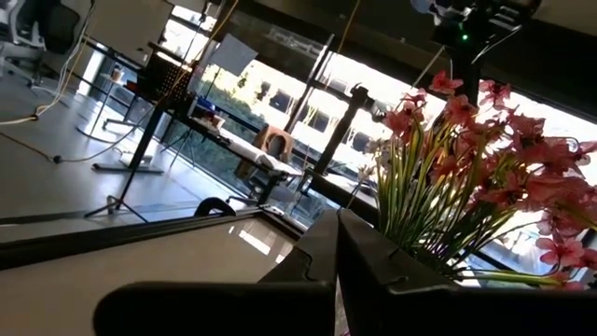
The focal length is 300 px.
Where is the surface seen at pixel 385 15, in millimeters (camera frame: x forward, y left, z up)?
(3333, -935, 1728)

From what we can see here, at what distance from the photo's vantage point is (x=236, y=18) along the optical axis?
3746mm

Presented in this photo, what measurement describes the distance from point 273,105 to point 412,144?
3.475 meters

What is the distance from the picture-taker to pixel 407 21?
3277 millimetres

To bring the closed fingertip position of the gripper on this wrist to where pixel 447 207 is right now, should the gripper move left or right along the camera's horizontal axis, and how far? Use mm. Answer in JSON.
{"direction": "right", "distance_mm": 130}

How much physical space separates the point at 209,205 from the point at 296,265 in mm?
648

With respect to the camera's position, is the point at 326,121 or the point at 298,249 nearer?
the point at 298,249

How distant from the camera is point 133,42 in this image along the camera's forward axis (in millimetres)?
3693

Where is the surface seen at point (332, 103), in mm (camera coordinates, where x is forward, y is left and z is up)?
(3519, -362, 791)

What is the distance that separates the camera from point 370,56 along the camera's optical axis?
337.8 centimetres

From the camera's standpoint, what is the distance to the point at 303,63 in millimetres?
3552

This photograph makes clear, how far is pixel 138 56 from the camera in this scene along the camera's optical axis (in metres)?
3.687

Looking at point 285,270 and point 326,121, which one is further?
point 326,121

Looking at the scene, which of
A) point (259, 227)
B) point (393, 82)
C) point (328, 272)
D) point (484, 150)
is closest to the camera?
point (328, 272)

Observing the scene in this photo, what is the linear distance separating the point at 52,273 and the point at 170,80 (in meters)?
2.205

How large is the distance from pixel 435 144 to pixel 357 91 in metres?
0.952

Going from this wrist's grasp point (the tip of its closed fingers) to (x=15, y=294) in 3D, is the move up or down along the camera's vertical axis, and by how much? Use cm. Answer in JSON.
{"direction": "down", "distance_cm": 9.2}

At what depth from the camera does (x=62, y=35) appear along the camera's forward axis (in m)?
3.708

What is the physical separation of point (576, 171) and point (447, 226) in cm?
10.8

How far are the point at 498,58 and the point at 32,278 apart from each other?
371.7 centimetres

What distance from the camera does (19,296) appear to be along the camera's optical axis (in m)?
0.271

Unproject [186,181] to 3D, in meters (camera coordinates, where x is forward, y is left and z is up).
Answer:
(3.319, 1.269, -0.114)

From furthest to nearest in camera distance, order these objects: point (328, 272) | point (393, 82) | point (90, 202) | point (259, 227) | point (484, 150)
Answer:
point (393, 82) → point (90, 202) → point (259, 227) → point (484, 150) → point (328, 272)

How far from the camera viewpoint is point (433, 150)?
0.309 m

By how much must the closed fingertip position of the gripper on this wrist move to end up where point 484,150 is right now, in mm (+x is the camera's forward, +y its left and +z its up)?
(155, -151, 37)

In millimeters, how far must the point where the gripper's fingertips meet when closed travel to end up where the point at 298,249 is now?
38

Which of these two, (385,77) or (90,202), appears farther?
(385,77)
